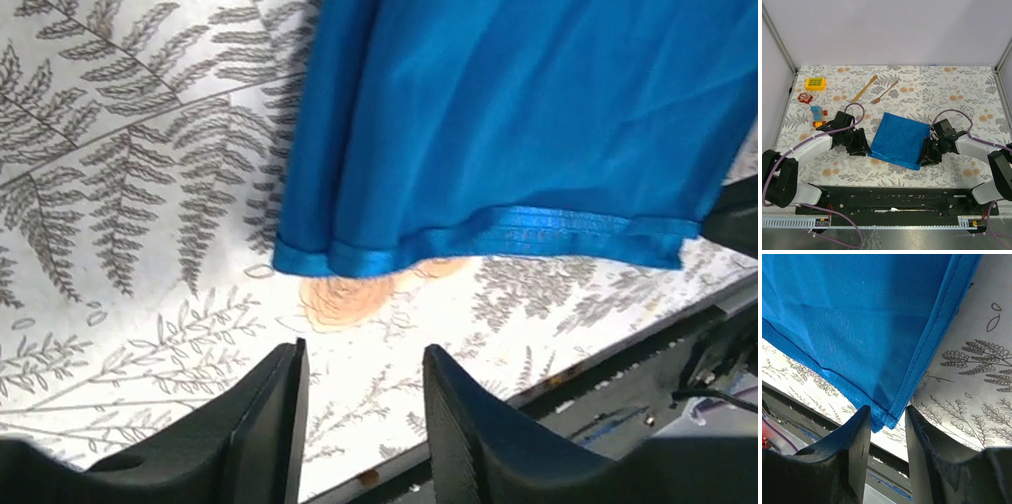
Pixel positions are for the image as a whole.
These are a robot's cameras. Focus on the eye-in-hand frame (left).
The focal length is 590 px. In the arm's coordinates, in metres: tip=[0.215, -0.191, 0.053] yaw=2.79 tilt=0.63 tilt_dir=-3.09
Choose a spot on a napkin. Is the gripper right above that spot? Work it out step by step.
Napkin: pixel (540, 96)
Where the gripper would land: (299, 284)
Gap right in the image ≈ 0.092 m
Gap up in the image ≈ 0.038 m
Image right, in the arm's axes = (cos(yaw), sin(yaw)) = (cos(2.79), sin(2.79)) = (-0.939, 0.344)
Image up, in the arm's axes = (-sin(yaw), cos(yaw)) = (-0.344, -0.939)
Move = gap right × image right + gap up × image up = 0.092 × (-0.939, 0.344) + 0.038 × (-0.344, -0.939) = (-0.099, -0.004) m
New position = tip + move = (0.215, -0.191) + (-0.099, -0.004) = (0.116, -0.195) m
Distance to move = √((-0.099)² + (-0.004)²) = 0.099 m
Lined up (within 0.02 m)? 0.099 ≥ 0.02, so no
